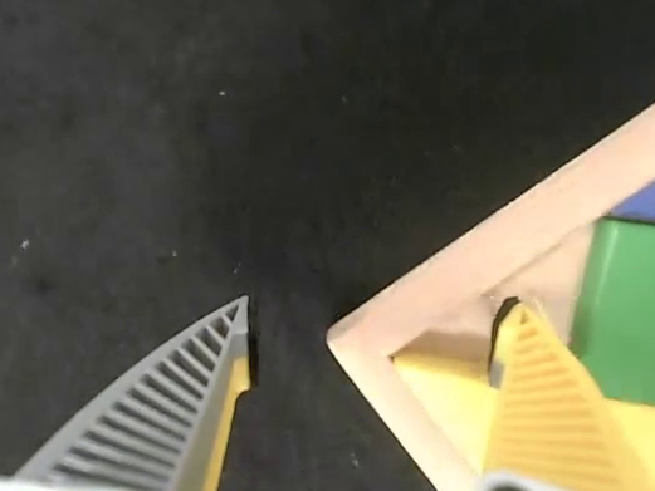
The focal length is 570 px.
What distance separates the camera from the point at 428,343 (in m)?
0.129

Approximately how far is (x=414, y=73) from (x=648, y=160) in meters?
0.048

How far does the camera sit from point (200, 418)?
9.2cm

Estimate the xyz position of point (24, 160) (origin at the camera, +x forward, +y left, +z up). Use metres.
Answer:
(0.127, 0.070, 0.020)

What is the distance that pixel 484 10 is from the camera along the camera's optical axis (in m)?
0.114

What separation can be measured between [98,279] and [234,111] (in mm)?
51

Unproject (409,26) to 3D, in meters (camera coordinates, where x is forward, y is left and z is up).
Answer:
(0.113, -0.016, 0.043)

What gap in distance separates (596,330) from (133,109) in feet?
0.351

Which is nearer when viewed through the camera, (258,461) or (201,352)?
(201,352)

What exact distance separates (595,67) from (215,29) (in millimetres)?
76

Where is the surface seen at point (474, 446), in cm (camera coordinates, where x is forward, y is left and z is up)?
(12.9, -3.2, -4.4)

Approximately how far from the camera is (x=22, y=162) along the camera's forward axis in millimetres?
127

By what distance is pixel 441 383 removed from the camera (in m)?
0.126

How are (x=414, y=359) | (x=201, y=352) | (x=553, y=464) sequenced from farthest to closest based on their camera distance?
(x=414, y=359), (x=201, y=352), (x=553, y=464)

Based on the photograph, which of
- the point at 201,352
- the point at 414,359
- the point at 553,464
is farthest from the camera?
the point at 414,359

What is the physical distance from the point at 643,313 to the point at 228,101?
0.094m

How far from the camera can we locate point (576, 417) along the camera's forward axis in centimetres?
9.5

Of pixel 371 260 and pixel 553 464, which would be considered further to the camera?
pixel 371 260

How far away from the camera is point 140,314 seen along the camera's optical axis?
0.427ft

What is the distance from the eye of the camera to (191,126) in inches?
4.70

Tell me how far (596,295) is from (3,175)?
0.434 ft

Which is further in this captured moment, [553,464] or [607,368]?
[607,368]

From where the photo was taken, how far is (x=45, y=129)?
12.5 cm
